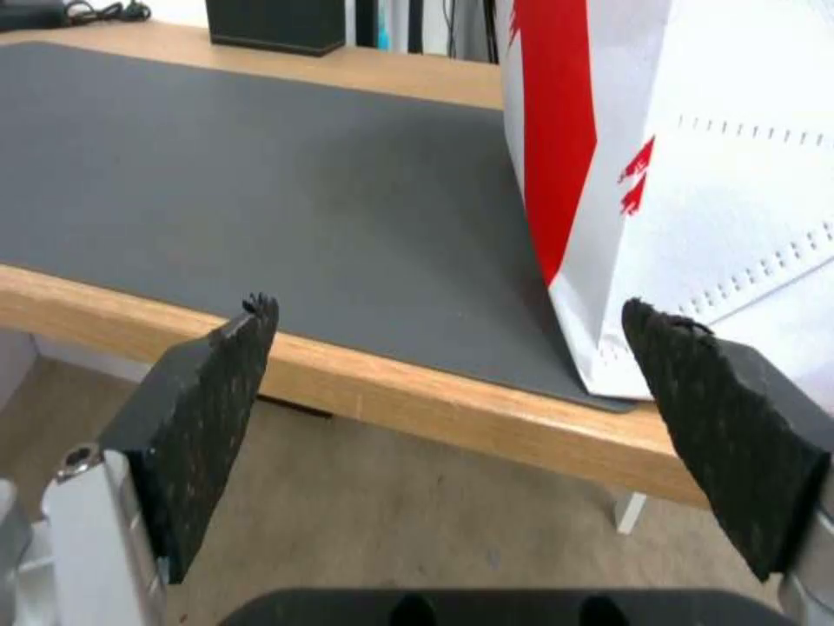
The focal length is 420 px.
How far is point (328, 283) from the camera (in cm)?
27.6
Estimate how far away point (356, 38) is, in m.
0.93
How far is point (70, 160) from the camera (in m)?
0.37
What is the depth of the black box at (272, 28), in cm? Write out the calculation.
Actual size ≈ 22.6 cm
Edges: (209, 28), (344, 28)
Size in the image = 344 − 209 = 135 px
Depth = focal length × actual size / size in the image = 420 × 22.6 / 135 = 70.3 cm
